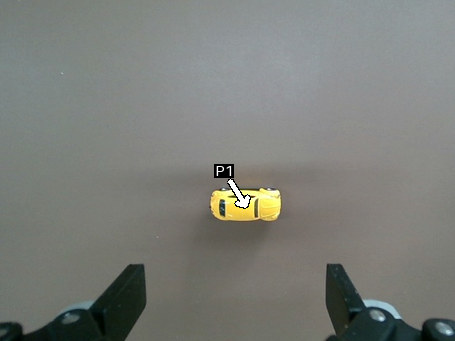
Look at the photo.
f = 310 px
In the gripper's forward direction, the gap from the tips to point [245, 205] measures 27.1 centimetres.
